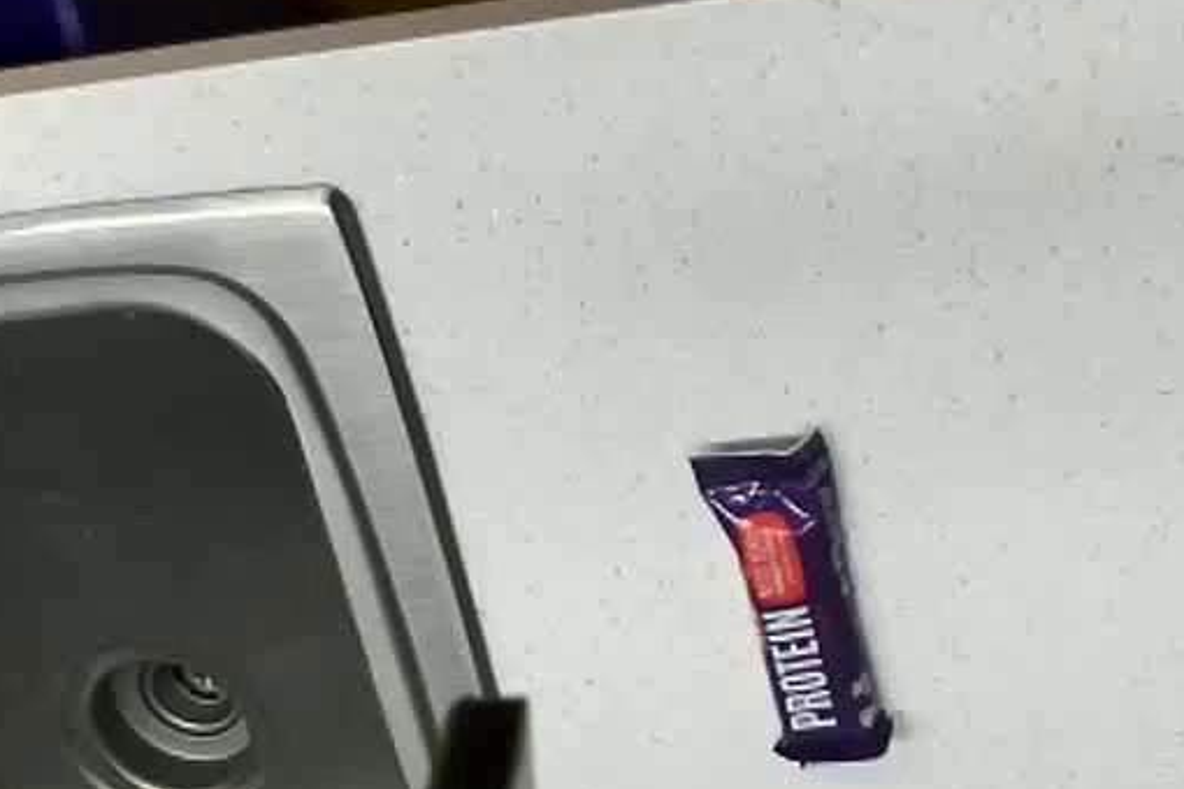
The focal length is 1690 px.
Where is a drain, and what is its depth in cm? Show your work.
Location: (163, 734)
Endpoints: (75, 740), (254, 740)
Size in the image = 254 - 75 = 179 px
Real size: about 9.1 cm
Distance from the camera = focal length * real size / size in the image = 1690 * 9.1 / 179 = 85.9 cm
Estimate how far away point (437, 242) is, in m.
0.573
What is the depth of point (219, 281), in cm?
58.8
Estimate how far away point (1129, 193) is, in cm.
54.0
